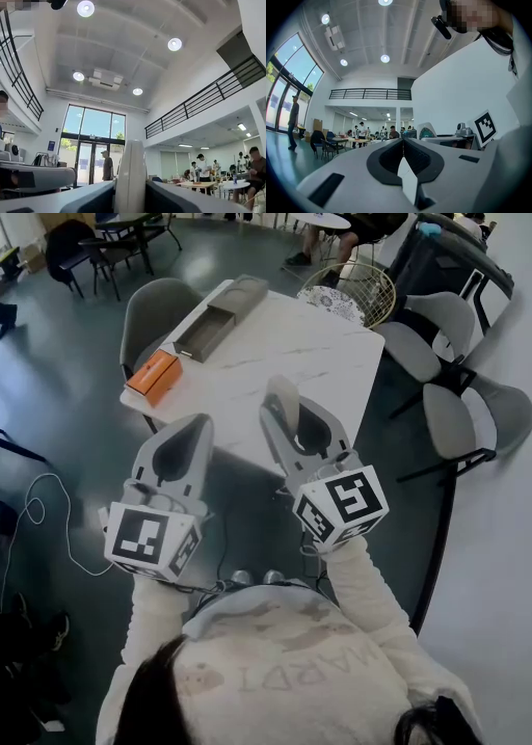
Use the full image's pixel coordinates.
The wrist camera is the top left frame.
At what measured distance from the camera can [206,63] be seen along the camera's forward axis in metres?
3.69

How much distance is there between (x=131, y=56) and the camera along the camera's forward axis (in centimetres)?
524.1

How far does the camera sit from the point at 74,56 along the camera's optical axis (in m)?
4.88

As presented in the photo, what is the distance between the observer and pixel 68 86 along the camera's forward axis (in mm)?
5601

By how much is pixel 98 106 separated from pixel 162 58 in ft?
14.74

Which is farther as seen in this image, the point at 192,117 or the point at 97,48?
the point at 97,48

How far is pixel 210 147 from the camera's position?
18.618ft

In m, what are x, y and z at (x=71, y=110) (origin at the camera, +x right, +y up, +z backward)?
(-3.452, -0.105, -5.341)

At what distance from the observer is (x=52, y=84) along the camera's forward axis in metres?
5.13

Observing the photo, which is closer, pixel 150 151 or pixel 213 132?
pixel 213 132

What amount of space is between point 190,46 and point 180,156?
6.90 m

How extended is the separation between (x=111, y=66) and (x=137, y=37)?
1926 mm

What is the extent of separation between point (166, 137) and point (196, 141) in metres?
2.34

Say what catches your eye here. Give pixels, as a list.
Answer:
- remote control (129, 202)

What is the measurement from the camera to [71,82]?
580.4 cm

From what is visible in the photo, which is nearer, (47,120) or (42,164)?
(42,164)

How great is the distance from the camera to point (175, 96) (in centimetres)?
495.8

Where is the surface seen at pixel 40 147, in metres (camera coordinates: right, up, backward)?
(-4.348, -1.649, -3.480)
